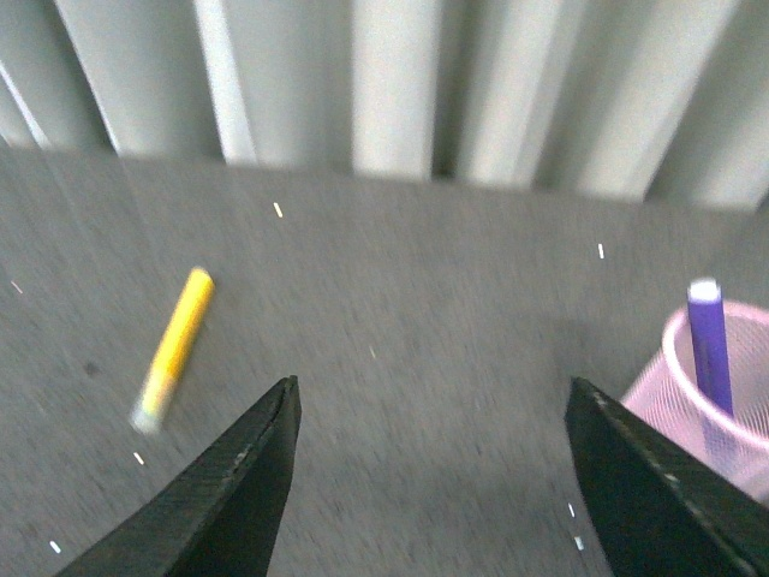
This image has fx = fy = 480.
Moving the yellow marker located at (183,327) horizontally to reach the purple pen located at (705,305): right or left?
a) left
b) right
b

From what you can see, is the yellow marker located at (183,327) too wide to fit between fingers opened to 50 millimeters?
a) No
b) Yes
a

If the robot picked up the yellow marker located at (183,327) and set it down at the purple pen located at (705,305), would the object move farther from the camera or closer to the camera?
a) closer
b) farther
a

